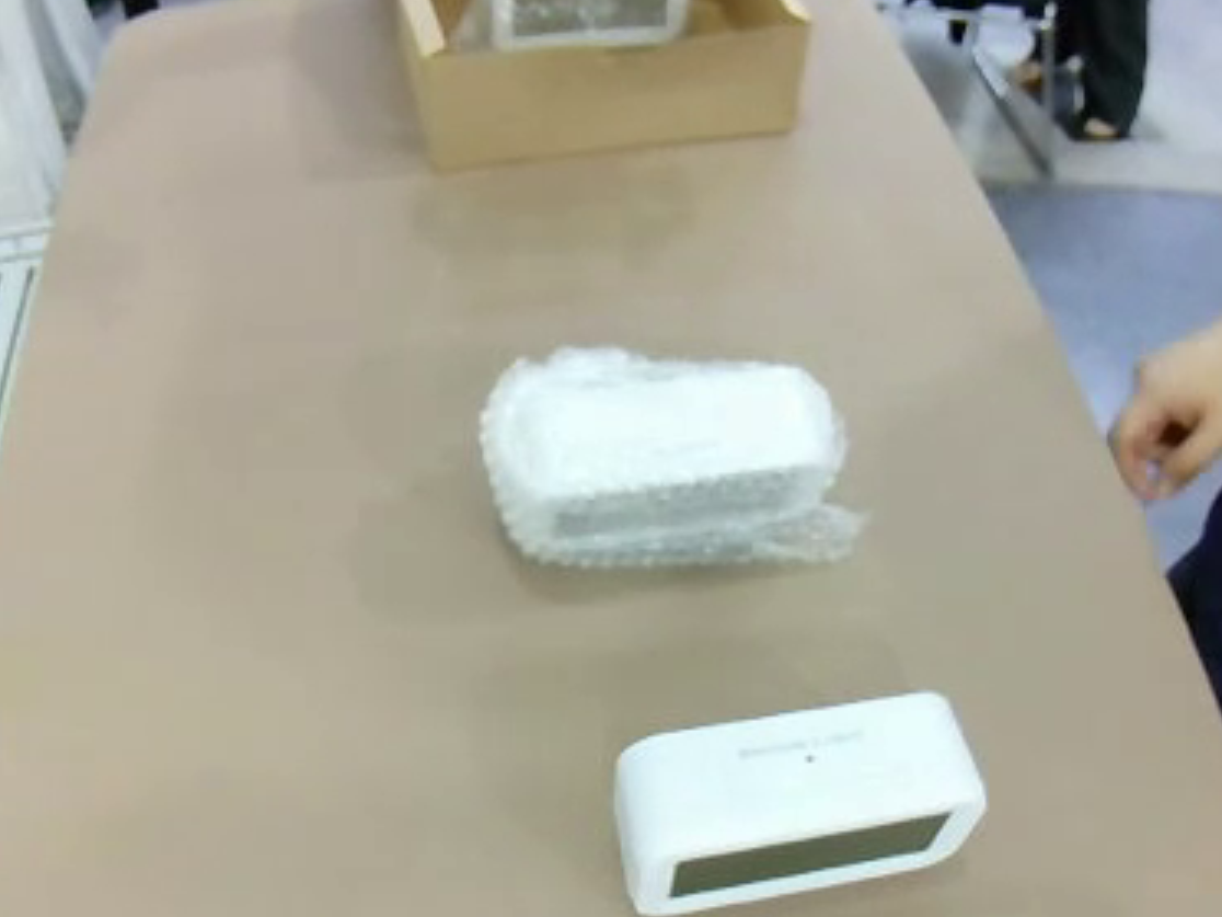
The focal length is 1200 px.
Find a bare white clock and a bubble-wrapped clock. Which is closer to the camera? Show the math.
Bare white clock: pixel (799, 803), depth ≈ 42.3 cm
Bubble-wrapped clock: pixel (661, 458), depth ≈ 49.6 cm
Compare the depths: 42.3 < 49.6
Closer to the camera: bare white clock
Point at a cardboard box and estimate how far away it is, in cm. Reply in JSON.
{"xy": [500, 96], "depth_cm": 67.1}
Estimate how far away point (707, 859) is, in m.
0.42
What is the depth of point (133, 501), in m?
0.57
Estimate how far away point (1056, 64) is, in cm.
223.6
